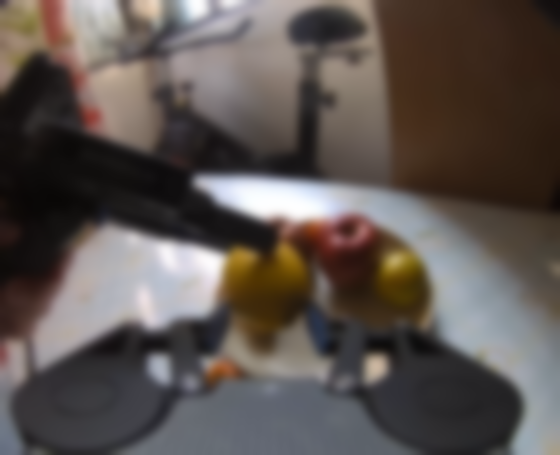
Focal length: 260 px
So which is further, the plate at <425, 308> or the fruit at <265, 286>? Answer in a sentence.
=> The plate is further away.
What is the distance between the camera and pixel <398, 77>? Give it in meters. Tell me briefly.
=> 0.266 meters.
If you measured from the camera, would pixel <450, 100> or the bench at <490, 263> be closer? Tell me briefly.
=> The bench at <490, 263>, it seems.
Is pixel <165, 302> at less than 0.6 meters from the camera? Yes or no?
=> Yes
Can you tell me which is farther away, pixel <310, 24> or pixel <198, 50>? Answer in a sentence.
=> Pixel <198, 50> is the farther one.
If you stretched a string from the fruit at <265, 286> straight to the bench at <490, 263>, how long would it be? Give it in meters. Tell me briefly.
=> Around 0.255 meters, point to point.
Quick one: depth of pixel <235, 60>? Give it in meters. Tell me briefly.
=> 0.894 meters or so.
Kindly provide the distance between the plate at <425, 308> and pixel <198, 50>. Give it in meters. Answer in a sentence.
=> It comes to 1.275 meters.
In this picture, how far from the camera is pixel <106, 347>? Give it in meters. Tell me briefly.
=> Roughly 0.069 meters from the viewpoint.
